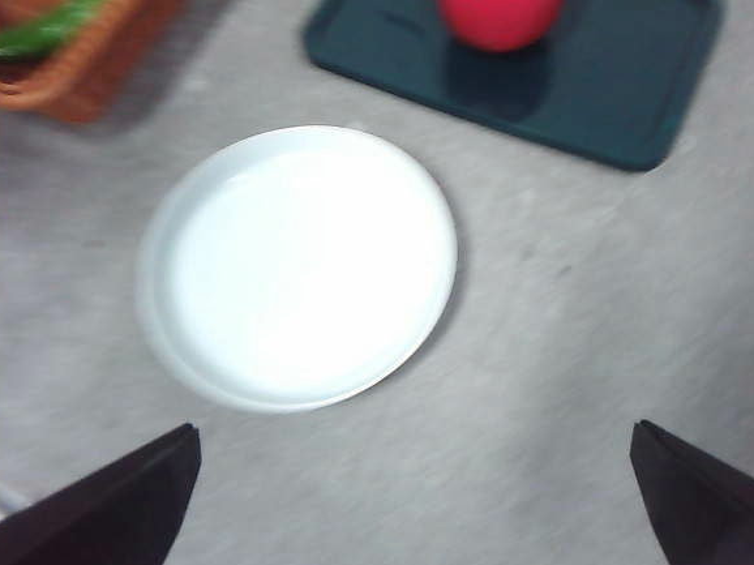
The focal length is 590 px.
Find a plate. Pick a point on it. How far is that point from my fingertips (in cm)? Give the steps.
Where the fingertips would meet: at (419, 442), depth ≈ 12.3 cm
Plate: at (298, 264), depth ≈ 36.2 cm
Ahead = object depth - fingertip depth = 36.2 - 12.3 = 23.9 cm
Right of the fingertips ≈ -7.3 cm
Down from the fingertips ≈ -5.2 cm
Total distance = sqrt(ahead^2 + right^2 + down^2) = sqrt(23.9^2 + (-7.3)^2 + (-5.2)^2) = 25.5 cm
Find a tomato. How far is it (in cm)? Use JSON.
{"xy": [498, 13], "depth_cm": 35.8}
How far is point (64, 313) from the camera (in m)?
0.369
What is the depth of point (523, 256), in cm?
35.5
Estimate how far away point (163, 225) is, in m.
0.363
